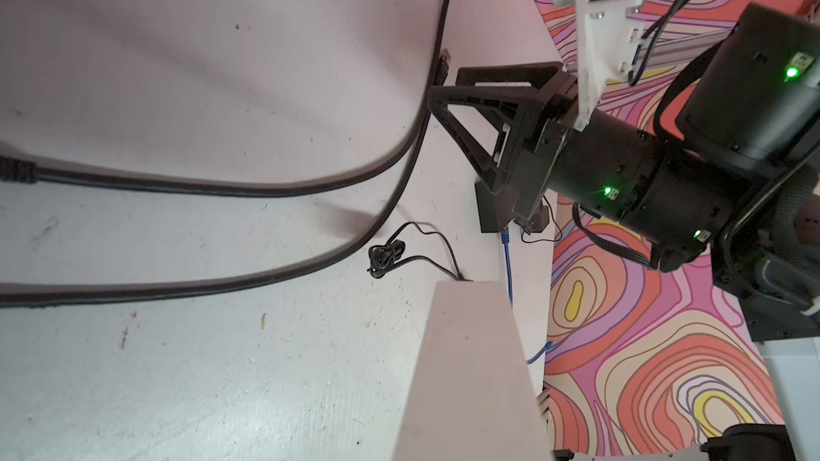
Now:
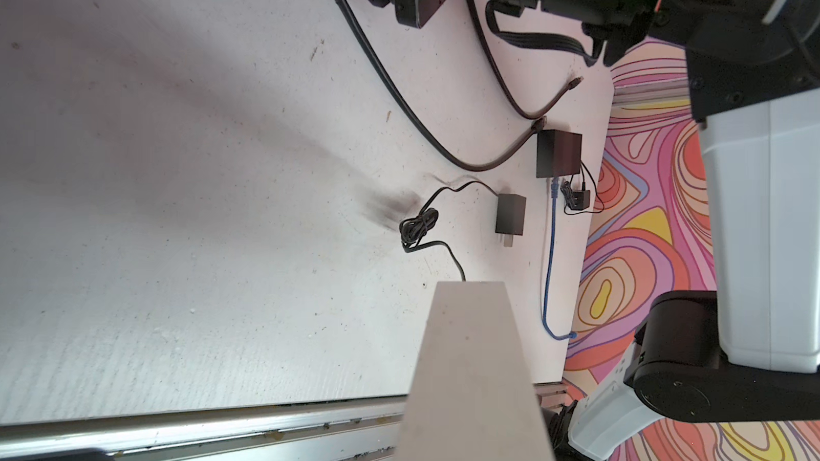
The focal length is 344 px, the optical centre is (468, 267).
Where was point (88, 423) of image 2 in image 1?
out of view
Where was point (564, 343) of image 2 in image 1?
[541, 356]
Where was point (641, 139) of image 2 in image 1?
hidden
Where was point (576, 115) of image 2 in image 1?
hidden
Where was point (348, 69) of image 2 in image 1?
[185, 314]
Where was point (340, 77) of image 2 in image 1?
[175, 331]
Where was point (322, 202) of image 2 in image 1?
out of view
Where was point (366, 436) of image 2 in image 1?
out of view
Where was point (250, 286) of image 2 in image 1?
out of view
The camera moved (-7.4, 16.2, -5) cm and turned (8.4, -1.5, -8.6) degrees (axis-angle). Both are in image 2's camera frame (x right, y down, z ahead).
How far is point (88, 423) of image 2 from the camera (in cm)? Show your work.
Match in image 1: out of view, so can't triangulate
Depth ≈ 15.8 cm
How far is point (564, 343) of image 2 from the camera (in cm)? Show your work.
Match in image 1: (541, 356)
Lens distortion: small
Corrected for the turn = (541, 356) rotated by (-8.4, 1.5, 8.6) degrees = (536, 424)
Shift in y = 424 - 343 = 81 px
Pixels from centre = 424 - 267 = 157 px
Depth = (focal length · move down - pixels from centre · move ahead) / shift = (344 · 16.2 - 157 · (-5)) / 81 = (5572.8 - (-785)) / 81 = 6357.8 / 81 = 78.5 cm
